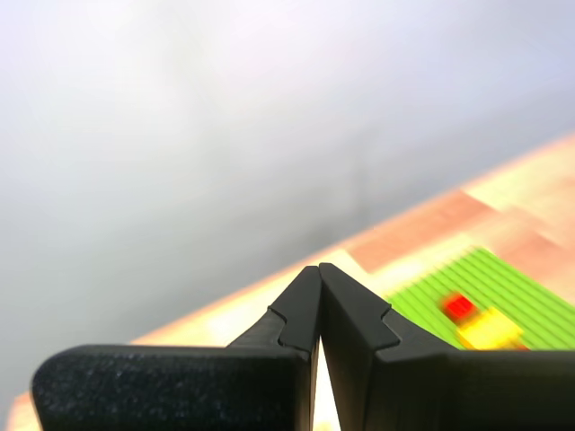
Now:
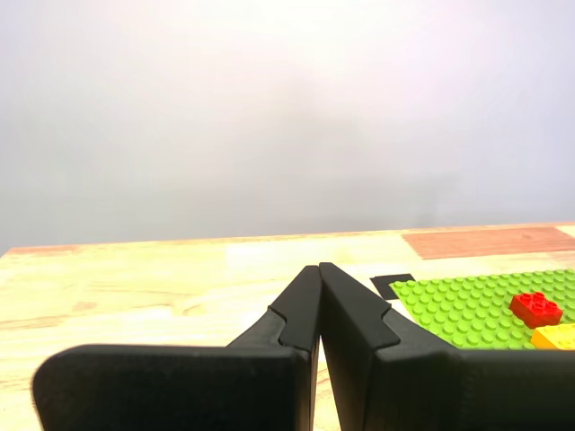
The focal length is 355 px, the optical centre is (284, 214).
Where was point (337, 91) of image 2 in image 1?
[248, 88]
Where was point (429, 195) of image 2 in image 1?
[360, 151]
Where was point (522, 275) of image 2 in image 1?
[447, 266]
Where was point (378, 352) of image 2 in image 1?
on the gripper
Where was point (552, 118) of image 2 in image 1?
[449, 48]
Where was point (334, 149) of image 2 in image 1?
[263, 142]
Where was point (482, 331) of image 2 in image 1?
hidden
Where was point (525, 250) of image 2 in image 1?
[445, 233]
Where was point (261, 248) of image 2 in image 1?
[236, 309]
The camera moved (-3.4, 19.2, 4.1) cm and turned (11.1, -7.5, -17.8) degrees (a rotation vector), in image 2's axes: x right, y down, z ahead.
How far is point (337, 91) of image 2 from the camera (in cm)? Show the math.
In image 1: (248, 88)
Lens distortion: small
Corrected for the turn = (248, 88) rotated by (-11.1, 7.5, 17.8) degrees = (323, 163)
Shift in y = 163 - 91 = 72 px
Pixels from centre = 163 - 214 = -51 px
Depth = (focal length * move down - pixels from centre * move ahead) / shift = (355 * 19.2 - (-51) * 4.1) / 72 = (6816 - (-209.1)) / 72 = 7025.1 / 72 = 97.6 cm
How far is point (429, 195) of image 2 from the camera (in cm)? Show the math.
In image 1: (360, 151)
Lens distortion: small
Corrected for the turn = (360, 151) rotated by (-11.1, 7.5, 17.8) degrees = (414, 253)
Shift in y = 253 - 195 = 58 px
Pixels from centre = 253 - 214 = 39 px
Depth = (focal length * move down - pixels from centre * move ahead) / shift = (355 * 19.2 - 39 * 4.1) / 58 = (6816 - 159.9) / 58 = 6656.1 / 58 = 114.8 cm
